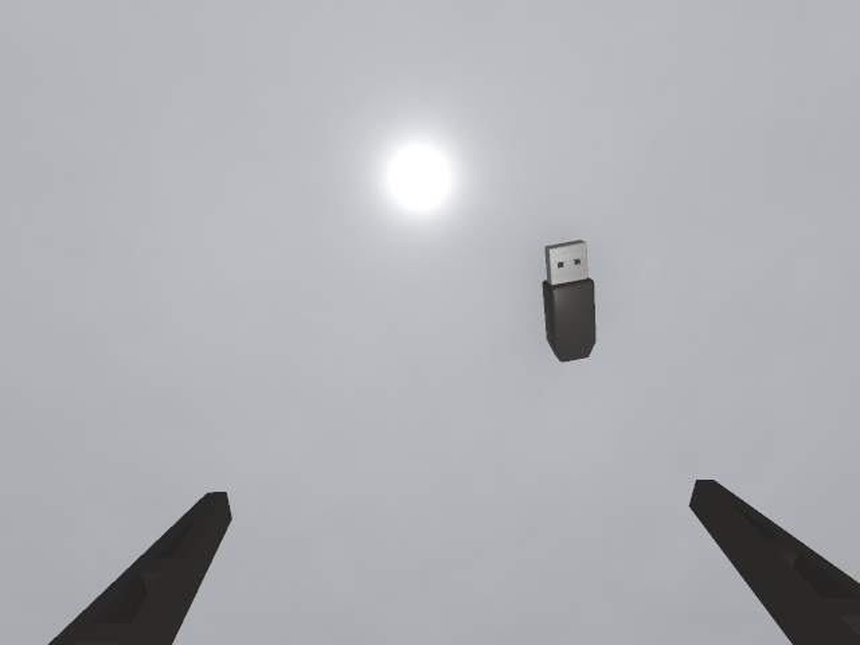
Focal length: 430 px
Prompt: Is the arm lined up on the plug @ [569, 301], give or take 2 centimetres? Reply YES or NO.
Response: NO.

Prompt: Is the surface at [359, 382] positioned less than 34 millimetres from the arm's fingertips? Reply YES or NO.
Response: NO.

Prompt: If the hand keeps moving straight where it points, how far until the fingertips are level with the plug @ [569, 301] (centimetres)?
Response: Roughly 6 centimetres.

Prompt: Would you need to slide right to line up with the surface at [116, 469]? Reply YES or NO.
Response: NO.

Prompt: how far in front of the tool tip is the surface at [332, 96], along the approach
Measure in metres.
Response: The surface at [332, 96] is 0.06 metres ahead.

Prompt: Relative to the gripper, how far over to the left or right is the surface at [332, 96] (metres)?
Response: For the surface at [332, 96]: 0.03 metres to the left.

